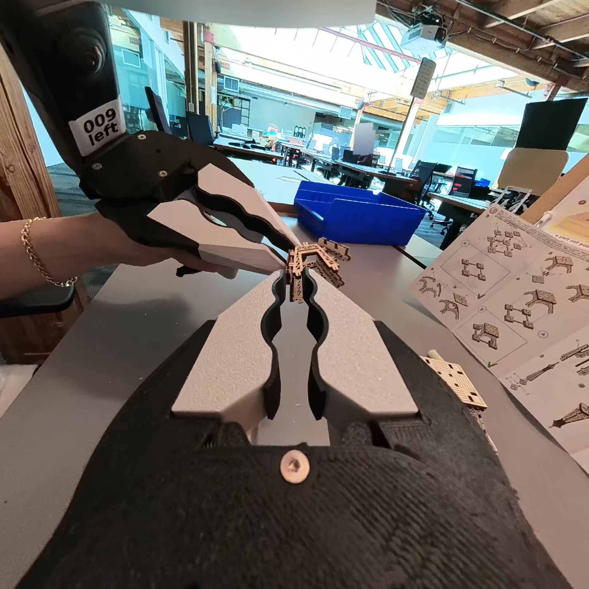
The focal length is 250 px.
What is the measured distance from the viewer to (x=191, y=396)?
0.067 metres

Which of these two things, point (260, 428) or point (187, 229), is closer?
point (187, 229)

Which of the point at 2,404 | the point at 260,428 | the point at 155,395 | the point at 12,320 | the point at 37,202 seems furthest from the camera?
the point at 12,320

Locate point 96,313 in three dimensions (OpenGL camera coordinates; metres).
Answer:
(-0.211, -0.020, -0.262)

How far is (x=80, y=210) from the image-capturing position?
2.323m

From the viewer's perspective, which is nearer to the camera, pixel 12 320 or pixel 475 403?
pixel 475 403

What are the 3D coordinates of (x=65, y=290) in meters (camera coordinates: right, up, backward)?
(-0.322, 0.005, -0.348)

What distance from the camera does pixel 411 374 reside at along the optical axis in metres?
0.073

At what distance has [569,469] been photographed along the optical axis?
0.208m

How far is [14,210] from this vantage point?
1.895 feet

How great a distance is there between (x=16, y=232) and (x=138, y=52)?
21.736ft

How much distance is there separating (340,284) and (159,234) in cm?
11.9

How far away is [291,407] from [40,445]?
167mm

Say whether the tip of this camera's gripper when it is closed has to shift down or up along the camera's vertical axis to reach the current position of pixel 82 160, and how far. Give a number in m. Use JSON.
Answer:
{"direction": "up", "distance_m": 0.076}

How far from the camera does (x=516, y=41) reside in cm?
442.8

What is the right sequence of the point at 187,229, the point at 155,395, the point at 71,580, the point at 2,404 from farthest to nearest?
the point at 2,404
the point at 187,229
the point at 155,395
the point at 71,580

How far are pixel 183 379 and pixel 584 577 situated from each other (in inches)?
10.51

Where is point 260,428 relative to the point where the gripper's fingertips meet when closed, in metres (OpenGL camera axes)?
(-0.026, -0.118, -0.039)

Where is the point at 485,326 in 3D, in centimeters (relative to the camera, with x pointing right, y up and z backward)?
(24.7, -4.2, -32.0)

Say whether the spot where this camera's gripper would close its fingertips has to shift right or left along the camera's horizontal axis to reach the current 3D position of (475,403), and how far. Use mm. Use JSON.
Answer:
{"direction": "right", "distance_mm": 149}

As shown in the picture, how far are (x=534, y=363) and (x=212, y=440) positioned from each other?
1.153ft

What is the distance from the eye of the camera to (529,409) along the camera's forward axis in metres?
0.247

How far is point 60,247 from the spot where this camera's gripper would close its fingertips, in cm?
22.9

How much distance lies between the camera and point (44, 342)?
779 millimetres

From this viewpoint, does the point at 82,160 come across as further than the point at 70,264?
No

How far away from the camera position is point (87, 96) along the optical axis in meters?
0.138

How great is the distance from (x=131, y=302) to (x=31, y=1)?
9.53 inches
